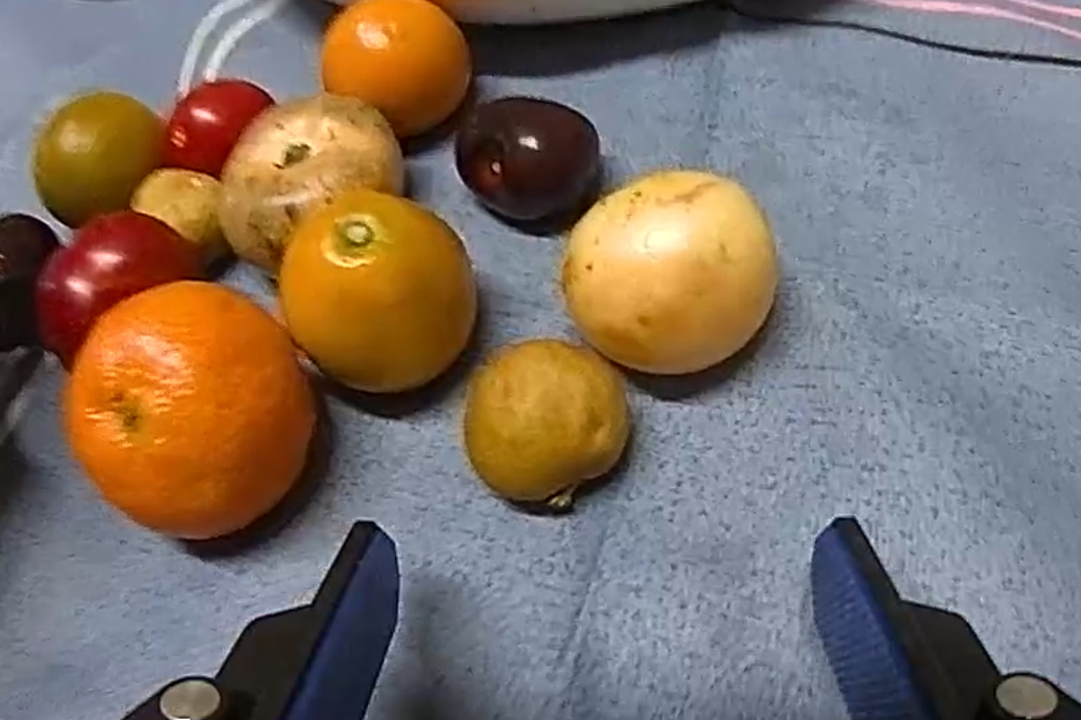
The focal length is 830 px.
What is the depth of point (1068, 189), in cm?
17.4
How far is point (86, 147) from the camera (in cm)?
17.9
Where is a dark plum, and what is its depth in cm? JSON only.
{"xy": [16, 243], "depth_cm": 17.2}
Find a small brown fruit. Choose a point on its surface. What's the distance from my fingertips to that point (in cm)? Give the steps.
Where the fingertips would meet: pixel (617, 555), depth ≈ 12.9 cm
Small brown fruit: pixel (547, 420), depth ≈ 13.3 cm
Ahead = object depth - fingertip depth = 13.3 - 12.9 = 0.4 cm
Right of the fingertips ≈ -1.1 cm
Down from the fingertips ≈ -2.1 cm
Distance = √(ahead² + right² + down²) = √(0.4² + (-1.1)² + (-2.1)²) = 2.4 cm
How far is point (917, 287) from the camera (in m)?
0.163
